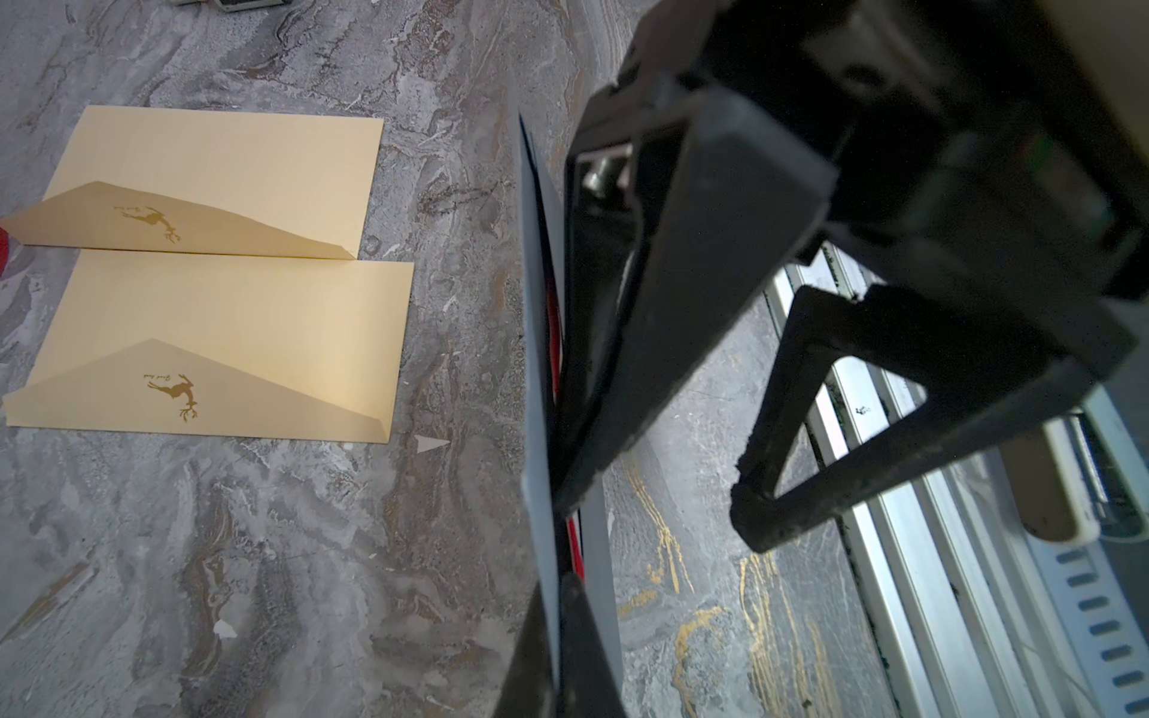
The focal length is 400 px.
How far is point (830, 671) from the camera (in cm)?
20.3
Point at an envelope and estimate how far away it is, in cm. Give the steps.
Location: (213, 345)
Opposite edges: (203, 434), (211, 255)
Span in pixels = sqrt((211 - 203)^2 + (434 - 255)^2) = 179 px
Actual span: about 11.0 cm
Depth = focal length * actual span / span in pixels = 400 * 11.0 / 179 = 24.6 cm
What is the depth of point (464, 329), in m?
0.25
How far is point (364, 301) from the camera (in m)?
0.25
